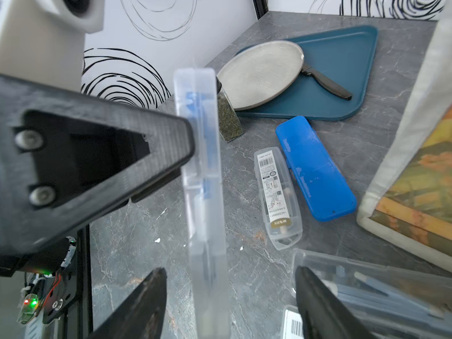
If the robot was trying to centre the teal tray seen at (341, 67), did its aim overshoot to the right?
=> no
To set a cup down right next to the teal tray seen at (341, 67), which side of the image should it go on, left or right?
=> right
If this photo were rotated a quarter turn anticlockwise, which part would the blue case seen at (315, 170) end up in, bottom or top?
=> top
